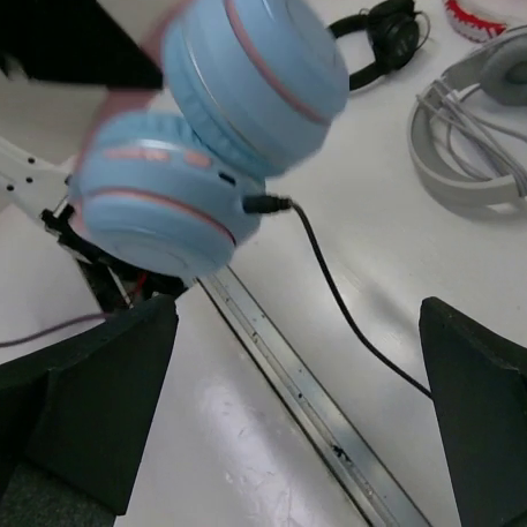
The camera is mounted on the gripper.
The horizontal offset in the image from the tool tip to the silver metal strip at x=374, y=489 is 2.4 inches to the right.
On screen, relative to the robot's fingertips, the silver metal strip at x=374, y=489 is lower.
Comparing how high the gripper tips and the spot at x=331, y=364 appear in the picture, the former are higher.
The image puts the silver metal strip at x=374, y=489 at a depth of 16.0 inches.
